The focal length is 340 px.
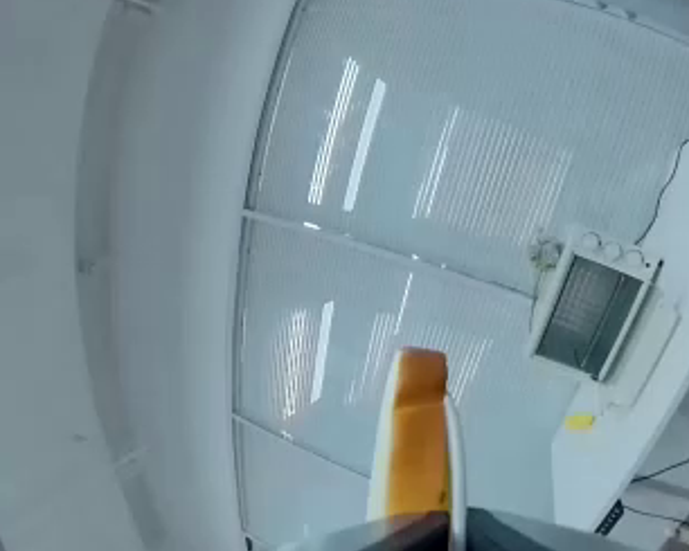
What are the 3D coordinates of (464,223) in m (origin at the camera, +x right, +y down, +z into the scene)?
(0.416, -0.195, 1.166)

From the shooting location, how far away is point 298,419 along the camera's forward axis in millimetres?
1668

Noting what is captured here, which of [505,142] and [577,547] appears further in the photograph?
[505,142]

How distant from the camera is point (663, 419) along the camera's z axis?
0.405 metres

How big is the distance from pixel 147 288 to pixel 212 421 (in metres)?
0.868

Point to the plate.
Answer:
(455, 509)

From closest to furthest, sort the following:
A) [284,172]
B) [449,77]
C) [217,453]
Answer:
[449,77] < [284,172] < [217,453]

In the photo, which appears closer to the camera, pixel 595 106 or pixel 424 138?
pixel 595 106

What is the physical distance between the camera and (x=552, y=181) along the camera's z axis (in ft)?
3.277

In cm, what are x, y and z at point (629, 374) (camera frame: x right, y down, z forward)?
(61.7, 20.3, 55.1)

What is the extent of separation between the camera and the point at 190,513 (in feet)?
7.945

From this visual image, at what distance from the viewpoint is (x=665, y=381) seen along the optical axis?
446mm

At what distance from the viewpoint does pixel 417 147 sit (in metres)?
1.223

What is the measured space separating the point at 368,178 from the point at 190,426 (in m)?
1.878

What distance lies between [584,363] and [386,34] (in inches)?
54.64

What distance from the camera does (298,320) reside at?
1576mm

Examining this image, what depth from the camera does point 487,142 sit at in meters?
1.096

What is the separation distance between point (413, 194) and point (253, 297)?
90.9 centimetres
